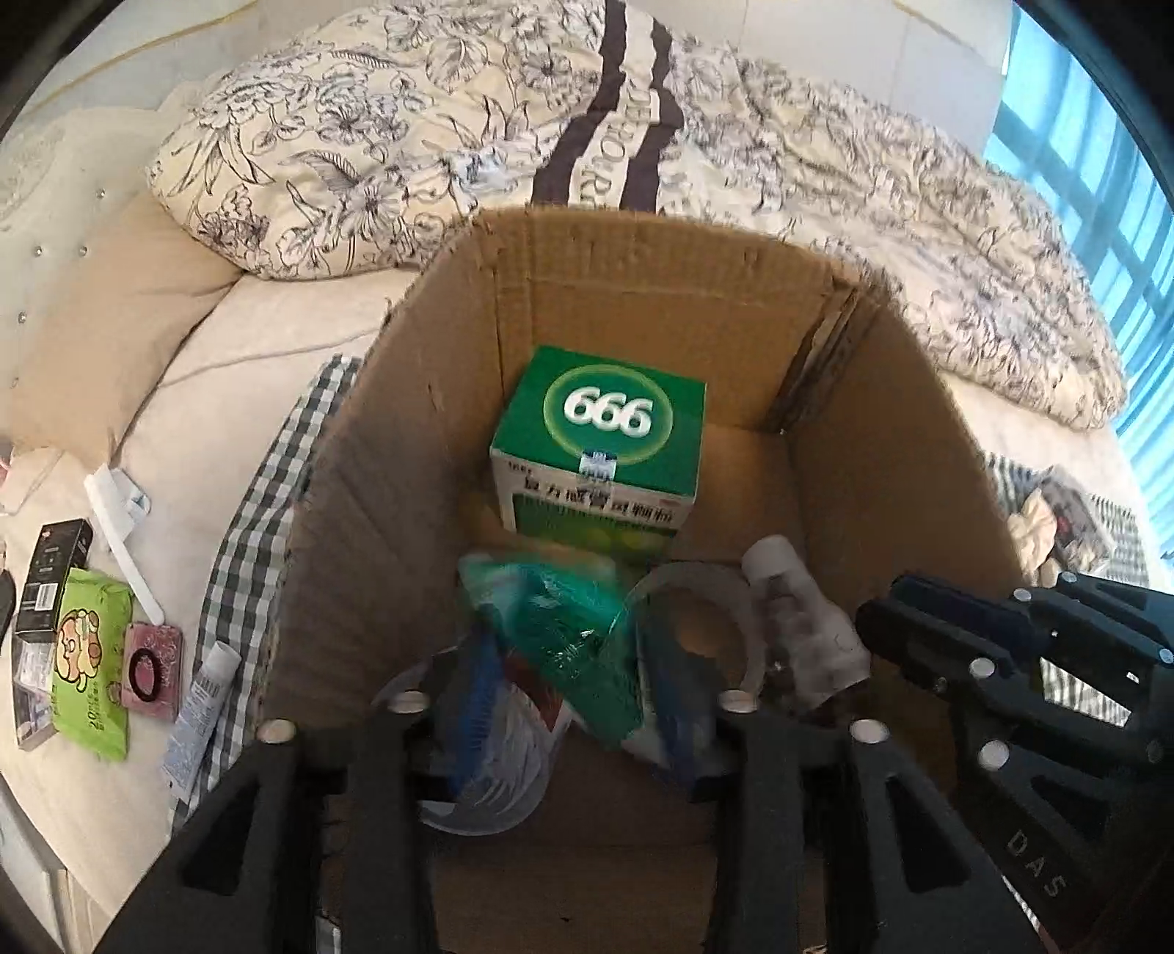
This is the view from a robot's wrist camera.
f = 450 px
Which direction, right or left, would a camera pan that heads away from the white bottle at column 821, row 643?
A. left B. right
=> A.
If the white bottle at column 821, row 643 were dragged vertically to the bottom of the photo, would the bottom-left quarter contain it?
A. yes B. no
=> B.
